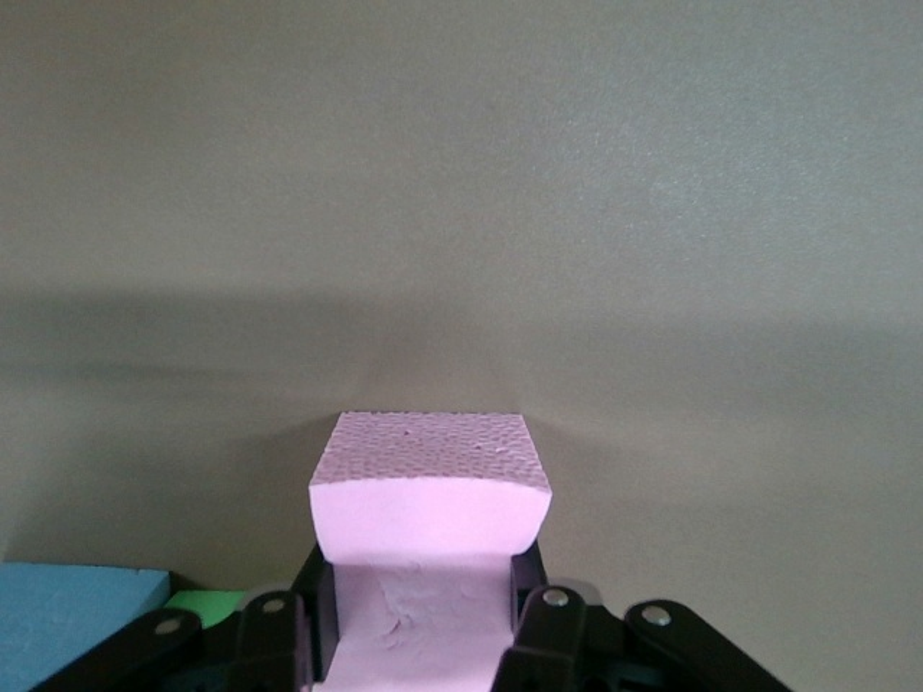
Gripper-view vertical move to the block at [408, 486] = up
